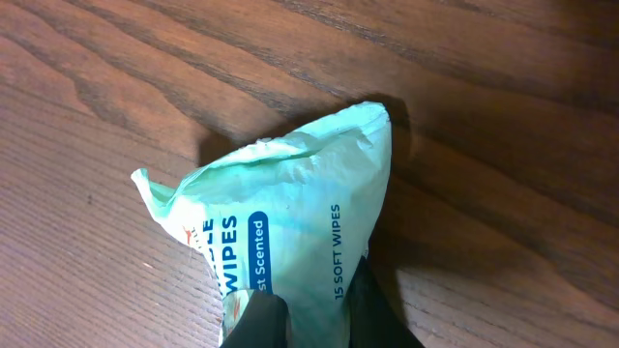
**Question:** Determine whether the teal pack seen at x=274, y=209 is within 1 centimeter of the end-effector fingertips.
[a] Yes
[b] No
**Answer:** b

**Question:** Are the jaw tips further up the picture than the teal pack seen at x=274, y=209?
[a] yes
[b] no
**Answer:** b

